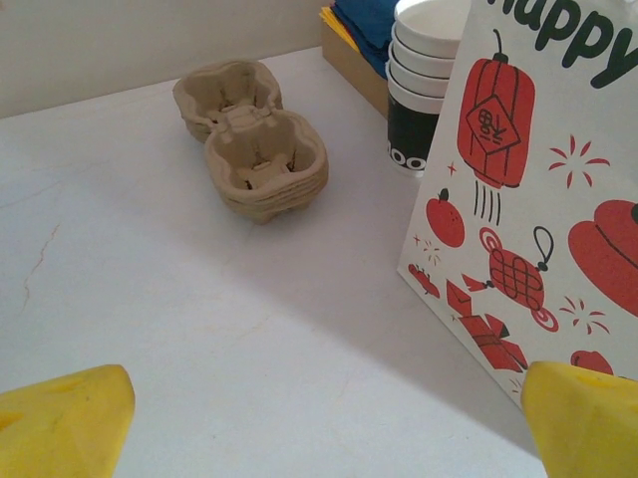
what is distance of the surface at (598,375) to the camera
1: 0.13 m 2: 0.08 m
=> 2
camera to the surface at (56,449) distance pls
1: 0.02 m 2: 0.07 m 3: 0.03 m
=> 2
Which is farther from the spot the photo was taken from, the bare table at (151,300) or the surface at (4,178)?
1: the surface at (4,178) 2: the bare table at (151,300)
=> 1
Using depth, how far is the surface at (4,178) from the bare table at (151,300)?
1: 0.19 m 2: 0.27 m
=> 2
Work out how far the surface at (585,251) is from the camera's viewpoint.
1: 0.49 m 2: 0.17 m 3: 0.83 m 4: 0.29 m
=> 2
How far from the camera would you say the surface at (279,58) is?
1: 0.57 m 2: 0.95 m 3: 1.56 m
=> 1
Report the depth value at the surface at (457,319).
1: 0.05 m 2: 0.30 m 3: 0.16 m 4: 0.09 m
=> 2
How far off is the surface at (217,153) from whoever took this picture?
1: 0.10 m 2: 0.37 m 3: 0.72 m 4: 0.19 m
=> 2
